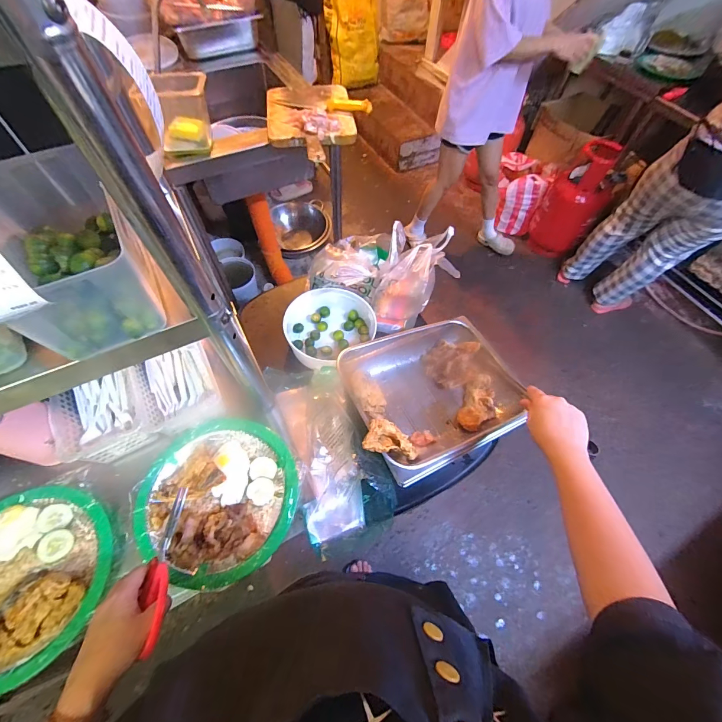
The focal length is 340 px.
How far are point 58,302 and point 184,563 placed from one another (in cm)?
40.6

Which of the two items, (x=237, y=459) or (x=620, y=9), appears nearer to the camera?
(x=237, y=459)

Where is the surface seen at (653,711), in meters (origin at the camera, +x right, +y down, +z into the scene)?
(0.207, 0.248, 0.243)

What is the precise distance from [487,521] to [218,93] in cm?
192.7

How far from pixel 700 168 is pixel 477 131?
0.764 m

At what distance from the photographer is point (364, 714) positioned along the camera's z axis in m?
0.213

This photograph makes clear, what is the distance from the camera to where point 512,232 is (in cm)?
201.2

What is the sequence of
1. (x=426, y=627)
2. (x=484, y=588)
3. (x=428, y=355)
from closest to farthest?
(x=426, y=627) < (x=428, y=355) < (x=484, y=588)

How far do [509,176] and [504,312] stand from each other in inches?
32.77

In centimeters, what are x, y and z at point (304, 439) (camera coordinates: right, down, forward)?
(-11.1, 15.5, 67.9)

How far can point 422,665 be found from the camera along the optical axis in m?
0.227

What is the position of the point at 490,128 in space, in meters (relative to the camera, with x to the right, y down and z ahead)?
(0.522, -0.936, 1.382)

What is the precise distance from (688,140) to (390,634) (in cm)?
172.2

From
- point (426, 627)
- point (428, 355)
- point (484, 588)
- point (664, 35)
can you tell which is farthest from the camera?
point (664, 35)

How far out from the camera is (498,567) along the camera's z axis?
4.012ft

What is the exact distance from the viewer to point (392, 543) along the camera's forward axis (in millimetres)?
1226

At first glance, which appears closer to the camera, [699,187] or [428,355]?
[428,355]

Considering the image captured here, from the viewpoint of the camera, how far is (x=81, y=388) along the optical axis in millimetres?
613

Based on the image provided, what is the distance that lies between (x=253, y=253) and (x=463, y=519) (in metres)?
1.611

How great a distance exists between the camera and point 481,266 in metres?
1.815

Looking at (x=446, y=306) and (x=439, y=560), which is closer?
(x=439, y=560)

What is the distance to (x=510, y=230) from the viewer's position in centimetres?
201.9

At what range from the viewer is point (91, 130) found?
23.0 cm
